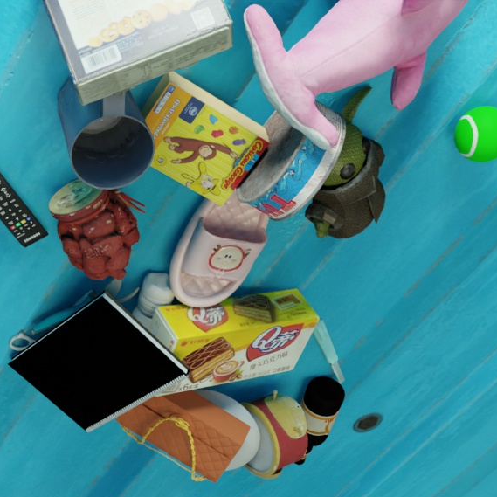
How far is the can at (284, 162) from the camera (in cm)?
84.6
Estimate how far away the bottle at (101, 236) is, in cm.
91.1
